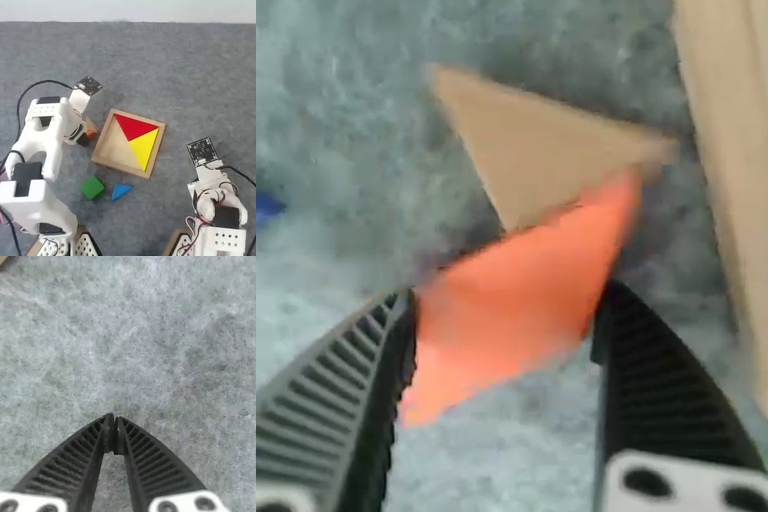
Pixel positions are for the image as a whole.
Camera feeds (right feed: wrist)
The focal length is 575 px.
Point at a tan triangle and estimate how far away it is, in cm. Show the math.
Location: (536, 143)
Opposite edges: (515, 228), (555, 100)
Apparent size = sqrt((555 - 515)^2 + (228 - 100)^2) = 134 px
Actual size: about 2.6 cm
Depth = focal length * actual size / apparent size = 575 * 2.6 / 134 = 11.2 cm
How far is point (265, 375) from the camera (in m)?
0.135
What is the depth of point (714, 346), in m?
0.127
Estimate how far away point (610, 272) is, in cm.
12.2
